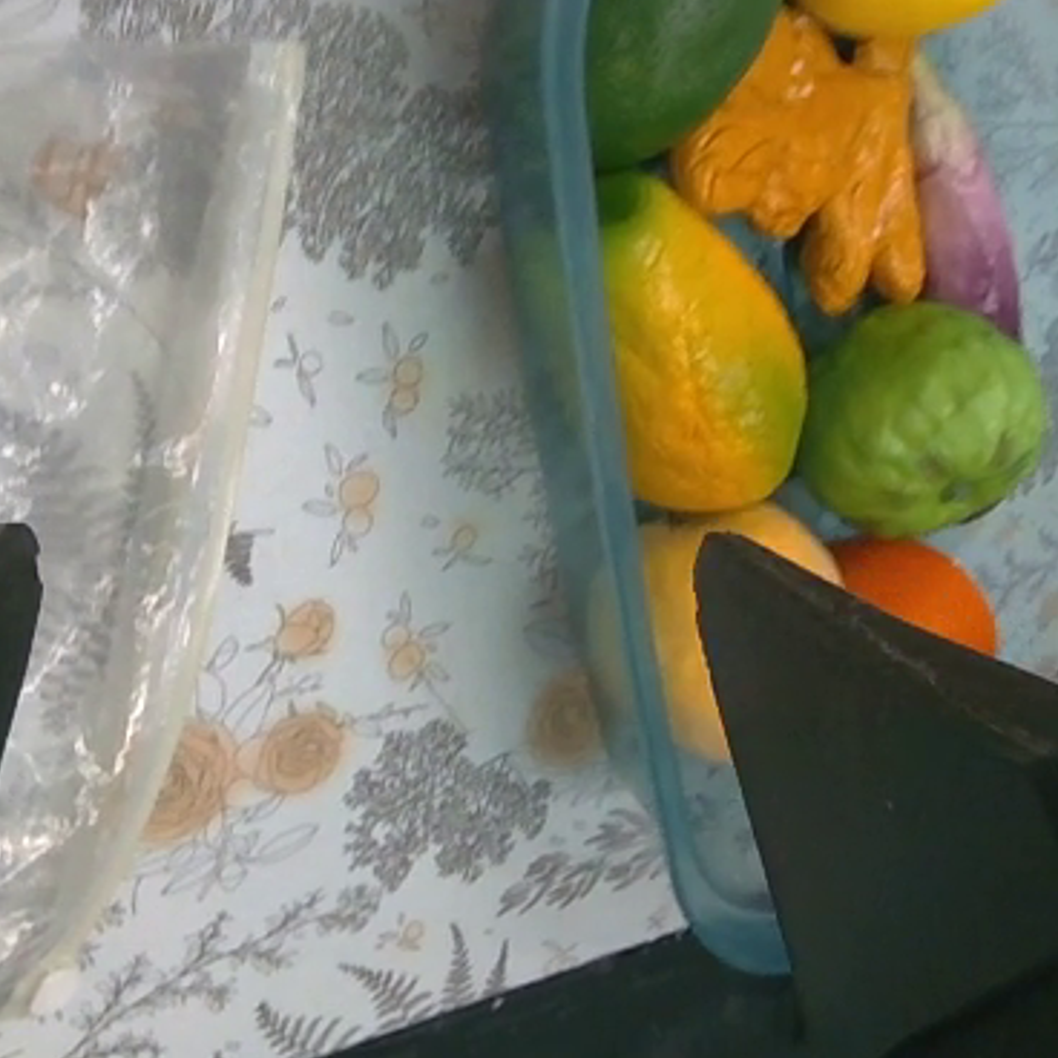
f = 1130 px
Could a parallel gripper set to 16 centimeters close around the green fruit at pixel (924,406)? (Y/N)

Y

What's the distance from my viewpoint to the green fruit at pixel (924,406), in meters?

About 0.34 meters.

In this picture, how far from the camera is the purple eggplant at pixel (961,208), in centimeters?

It's about 38 centimeters away.

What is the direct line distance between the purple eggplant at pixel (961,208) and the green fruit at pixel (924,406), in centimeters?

Approximately 9 centimeters.

